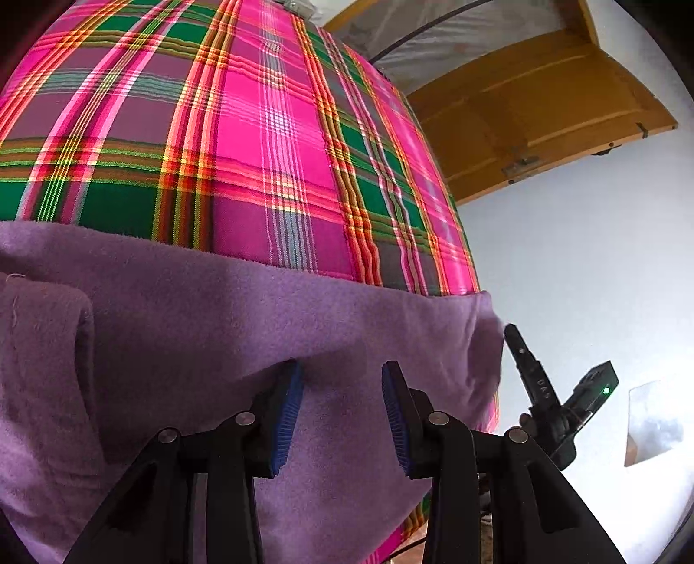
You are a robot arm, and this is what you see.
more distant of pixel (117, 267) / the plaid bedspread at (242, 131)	the plaid bedspread at (242, 131)
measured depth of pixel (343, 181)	20 centimeters
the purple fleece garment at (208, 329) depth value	9 centimeters
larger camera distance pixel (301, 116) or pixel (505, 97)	pixel (505, 97)
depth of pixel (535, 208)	99 centimeters
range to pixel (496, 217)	115 centimeters
